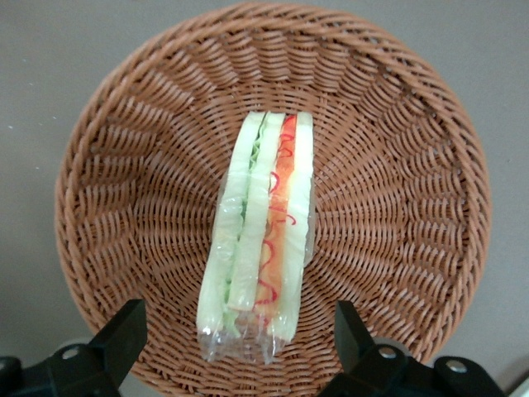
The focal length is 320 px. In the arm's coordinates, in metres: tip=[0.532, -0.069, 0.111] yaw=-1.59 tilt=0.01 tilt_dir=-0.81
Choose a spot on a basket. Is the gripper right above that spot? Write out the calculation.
Basket: pixel (402, 200)
Spot straight below the gripper: (242, 305)
Gap right in the image ≈ 0.121 m
Gap up in the image ≈ 0.038 m
Image right, in the arm's axes = (cos(yaw), sin(yaw)) = (cos(-1.59), sin(-1.59)) = (-0.019, -1.000)
Image up, in the arm's axes = (-sin(yaw), cos(yaw)) = (1.000, -0.019)
Move = gap right · image right + gap up · image up = 0.121 · (-0.019, -1.000) + 0.038 · (1.000, -0.019) = (0.036, -0.122) m
Goal = tip + move = (0.532, -0.069) + (0.036, -0.122) = (0.568, -0.191) m
Length of the move = √(0.036² + (-0.122)²) = 0.127 m
Lined up (within 0.02 m)? 0.127 ≥ 0.02, so no
